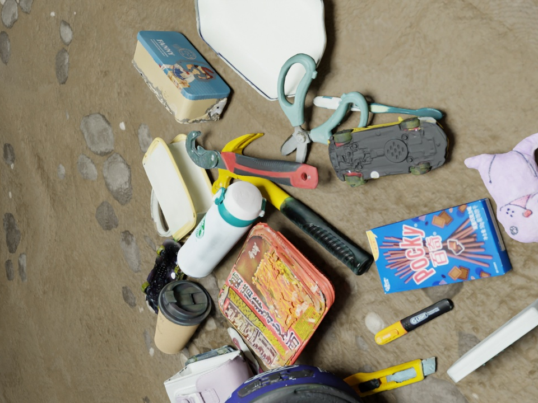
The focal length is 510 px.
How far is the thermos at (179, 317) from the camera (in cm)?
92.0
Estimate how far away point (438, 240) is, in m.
0.600
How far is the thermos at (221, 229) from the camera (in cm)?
79.3
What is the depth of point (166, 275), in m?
0.937
